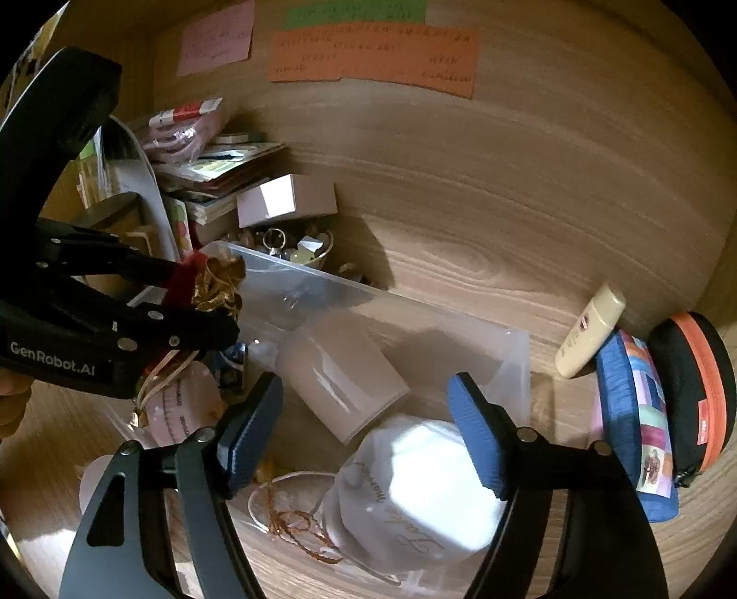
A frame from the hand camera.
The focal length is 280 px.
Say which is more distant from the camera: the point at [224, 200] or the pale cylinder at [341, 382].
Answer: The point at [224, 200] is the more distant one.
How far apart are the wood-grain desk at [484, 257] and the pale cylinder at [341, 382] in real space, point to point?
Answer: I'd say 182 mm.
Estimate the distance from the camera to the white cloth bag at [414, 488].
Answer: It's 102 mm away.
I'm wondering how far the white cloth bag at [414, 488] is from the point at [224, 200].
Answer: I get 265 mm.
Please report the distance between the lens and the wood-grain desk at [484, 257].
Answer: Roughly 249 mm from the viewpoint.
